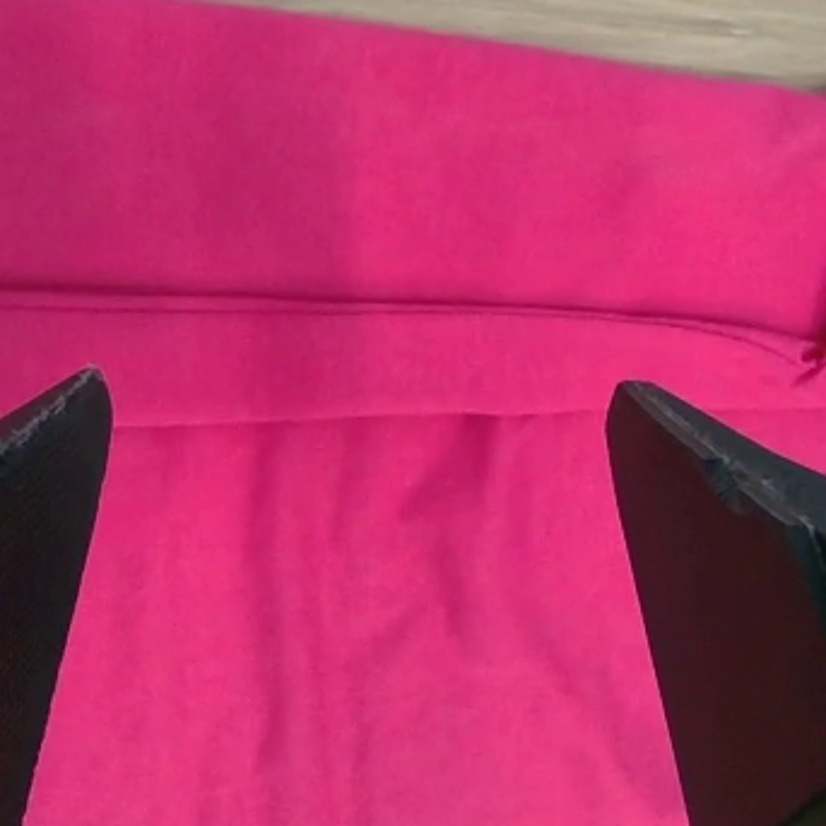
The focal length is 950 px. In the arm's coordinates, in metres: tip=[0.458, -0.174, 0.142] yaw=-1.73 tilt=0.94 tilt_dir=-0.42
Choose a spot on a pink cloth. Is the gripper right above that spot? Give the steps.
Pink cloth: at (367, 263)
Going straight down, the gripper lands at: (228, 352)
Gap right in the image ≈ 0.040 m
Gap up in the image ≈ 0.026 m
Image right, in the arm's axes = (cos(yaw), sin(yaw)) = (cos(-1.73), sin(-1.73)) = (-0.159, -0.987)
Image up, in the arm's axes = (-sin(yaw), cos(yaw)) = (0.987, -0.159)
Move = gap right × image right + gap up × image up = 0.040 × (-0.159, -0.987) + 0.026 × (0.987, -0.159) = (0.019, -0.044) m
Target = tip + move = (0.458, -0.174) + (0.019, -0.044) = (0.477, -0.218) m
Length of the move = √(0.019² + (-0.044)²) = 0.048 m
Lined up (within 0.02 m)? 0.048 ≥ 0.02, so no
